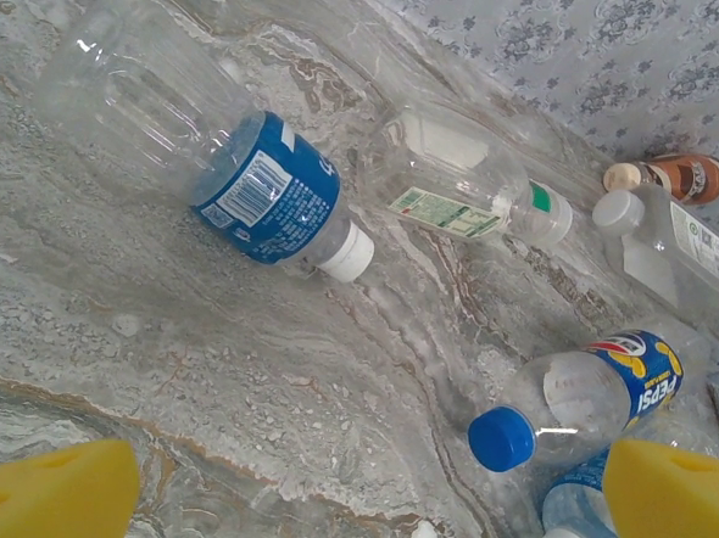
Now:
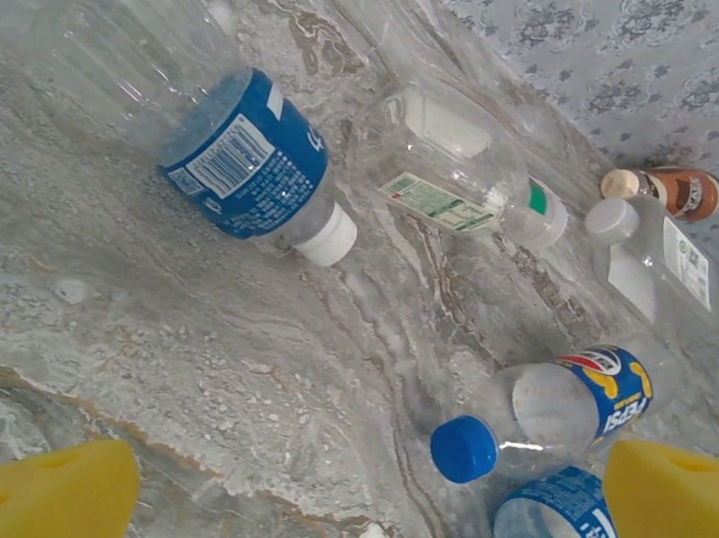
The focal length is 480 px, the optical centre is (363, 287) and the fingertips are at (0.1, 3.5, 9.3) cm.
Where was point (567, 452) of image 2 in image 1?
[602, 433]
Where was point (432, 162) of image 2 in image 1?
[435, 175]
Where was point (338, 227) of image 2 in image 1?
[356, 243]
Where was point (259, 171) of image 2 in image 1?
[280, 198]
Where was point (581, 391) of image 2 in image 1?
[609, 374]
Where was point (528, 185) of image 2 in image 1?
[529, 186]
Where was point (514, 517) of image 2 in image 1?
[561, 505]
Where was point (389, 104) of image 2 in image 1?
[389, 128]
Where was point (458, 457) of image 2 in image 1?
[496, 445]
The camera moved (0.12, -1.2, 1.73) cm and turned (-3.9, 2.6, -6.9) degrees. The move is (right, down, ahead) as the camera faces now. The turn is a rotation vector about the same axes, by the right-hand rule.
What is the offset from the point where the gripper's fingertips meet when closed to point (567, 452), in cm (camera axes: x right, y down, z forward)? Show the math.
Match in image 1: (602, 433)
Lens distortion: small
Without the rotation = (602, 433) rotated by (3.9, -2.6, 6.9) degrees = (555, 421)
Disparity in y = 421 - 452 = -31 px
Pixels from centre = 421 - 287 = 134 px
Depth = (focal length * move down - pixels from centre * move ahead) / disparity = (480 * (-1.2) - 134 * 1.73) / (-31) = (-576 - 231.82) / (-31) = -807.82 / (-31) = 26.1 cm
Right of the camera = (x - centre x) * depth / focal length = (567 - 363) * 26.1 / 480 = 11.1 cm
Down from the camera = (y - centre y) * depth / focal length = (452 - 287) * 26.1 / 480 = 9.0 cm
Offset = (right, down, depth) - fingertips = (11.1, 9.0, 26.1) - (0.1, 3.5, 9.3) = (11.0, 5.5, 16.8) cm
If I closed now, would that point be between the fingertips? no
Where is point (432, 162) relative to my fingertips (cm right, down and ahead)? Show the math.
Match in image 1: (435, 175)
Lens distortion: small
Without the rotation = (435, 175) rotated by (3.9, -2.6, 6.9) degrees = (429, 149)
Disparity in y = 149 - 162 = -13 px
Pixels from centre = 149 - 287 = -138 px
Depth = (focal length * move down - pixels from centre * move ahead) / disparity = (480 * (-1.2) - (-138) * 1.73) / (-13) = (-576 - (-238.74)) / (-13) = -337.26 / (-13) = 25.9 cm
Right of the camera = (x - centre x) * depth / focal length = (432 - 363) * 25.9 / 480 = 3.7 cm
Down from the camera = (y - centre y) * depth / focal length = (162 - 287) * 25.9 / 480 = -6.7 cm
Offset = (right, down, depth) - fingertips = (3.7, -6.7, 25.9) - (0.1, 3.5, 9.3) = (3.6, -10.2, 16.6) cm
If I closed now, would that point be between the fingertips? no
